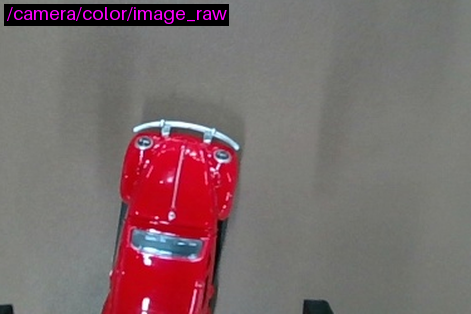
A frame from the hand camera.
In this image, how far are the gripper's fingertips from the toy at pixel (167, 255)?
20 mm
